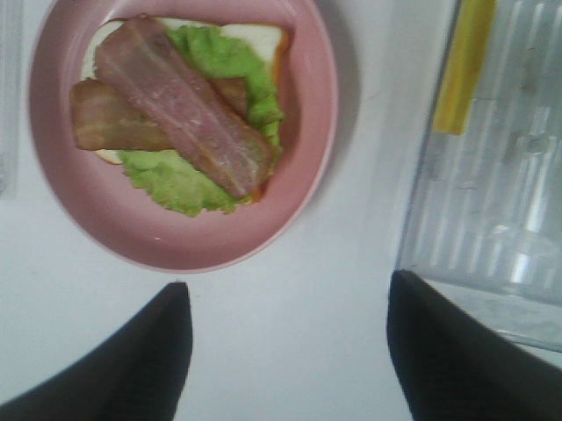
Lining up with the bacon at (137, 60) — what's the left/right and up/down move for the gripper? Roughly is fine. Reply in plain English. Move 0.08m left and 0.05m up.
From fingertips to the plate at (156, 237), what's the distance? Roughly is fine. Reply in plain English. Approximately 0.21m.
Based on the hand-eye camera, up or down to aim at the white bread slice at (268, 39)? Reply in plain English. That's a move up.
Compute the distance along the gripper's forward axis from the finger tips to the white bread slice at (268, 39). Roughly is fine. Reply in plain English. Estimated 0.17m.
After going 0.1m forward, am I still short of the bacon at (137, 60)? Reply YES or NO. YES
